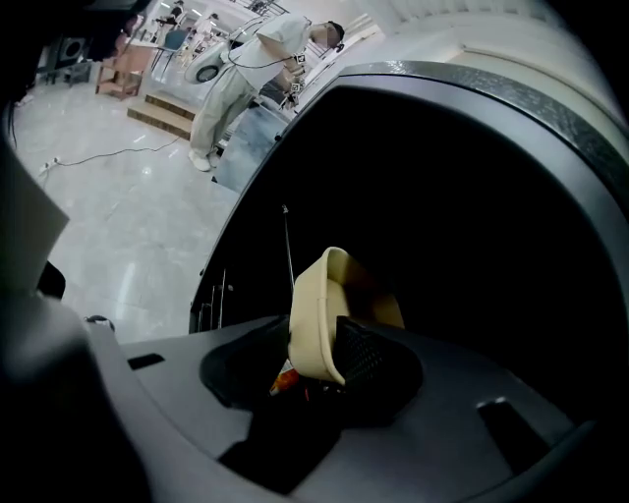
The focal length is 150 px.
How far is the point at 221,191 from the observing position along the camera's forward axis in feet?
4.08

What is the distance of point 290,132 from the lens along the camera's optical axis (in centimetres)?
13.2

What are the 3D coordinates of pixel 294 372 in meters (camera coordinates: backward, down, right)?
(-0.213, 0.221, -0.034)

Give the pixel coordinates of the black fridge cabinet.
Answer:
(463, 216)

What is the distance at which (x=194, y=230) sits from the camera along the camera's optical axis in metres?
0.89

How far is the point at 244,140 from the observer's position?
1.00 m

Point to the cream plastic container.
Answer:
[316,305]

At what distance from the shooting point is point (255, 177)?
0.553ft

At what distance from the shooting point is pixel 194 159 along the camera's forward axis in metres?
1.09

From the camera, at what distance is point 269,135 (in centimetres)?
101.1

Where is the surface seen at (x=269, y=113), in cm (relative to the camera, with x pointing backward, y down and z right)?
(-86.8, -101.2, -33.0)

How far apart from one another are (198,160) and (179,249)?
0.96 meters

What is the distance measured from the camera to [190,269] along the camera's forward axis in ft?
2.50
